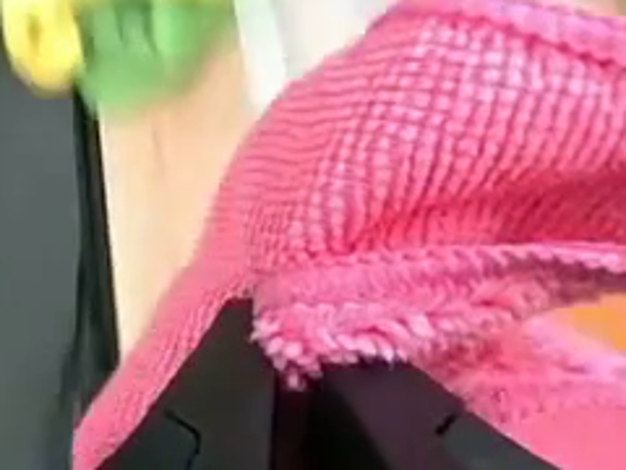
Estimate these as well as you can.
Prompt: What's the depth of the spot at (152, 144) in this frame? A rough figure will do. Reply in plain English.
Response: Depth: 24 in.

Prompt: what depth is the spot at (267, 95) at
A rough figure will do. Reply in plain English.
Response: It's 23 in away.

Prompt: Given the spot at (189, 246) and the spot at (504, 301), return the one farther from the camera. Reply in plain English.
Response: Farther: the spot at (189, 246)

